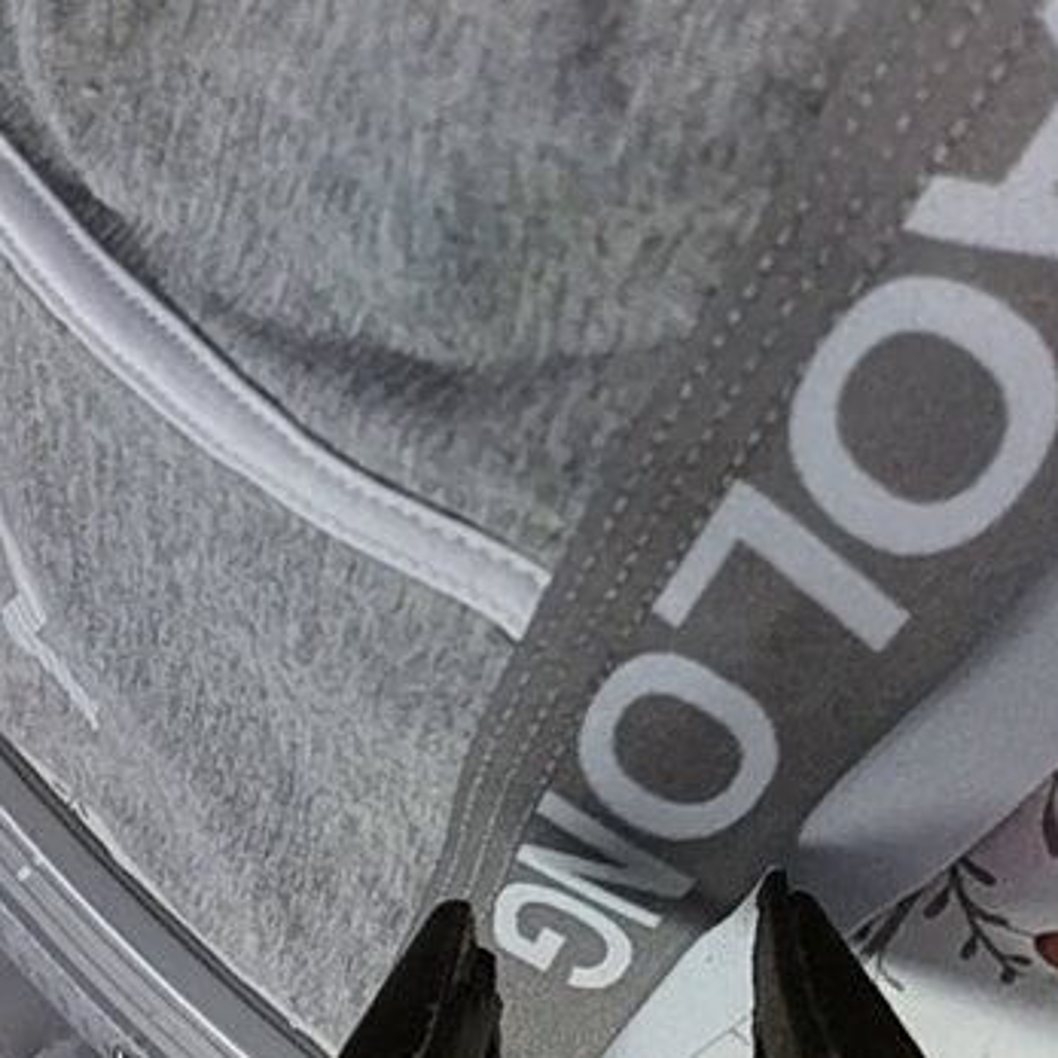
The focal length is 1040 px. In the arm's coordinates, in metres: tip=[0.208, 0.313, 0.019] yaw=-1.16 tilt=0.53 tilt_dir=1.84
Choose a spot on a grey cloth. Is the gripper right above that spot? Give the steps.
Grey cloth: pixel (410, 16)
Going straight down, the gripper lands at: (669, 878)
Offset right in the image ≈ -0.021 m
Offset up in the image ≈ 0.084 m
Image right, in the arm's axes = (cos(yaw), sin(yaw)) = (cos(-1.16), sin(-1.16)) = (0.399, -0.917)
Image up, in the arm's axes = (-sin(yaw), cos(yaw)) = (0.917, 0.399)
Move = offset right · image right + offset up · image up = -0.021 · (0.399, -0.917) + 0.084 · (0.917, 0.399) = (0.069, 0.053) m
New position = tip + move = (0.208, 0.313) + (0.069, 0.053) = (0.277, 0.366) m
Length of the move = √(0.069² + 0.053²) = 0.087 m
Lined up (within 0.02 m)? 0.087 ≥ 0.02, so no
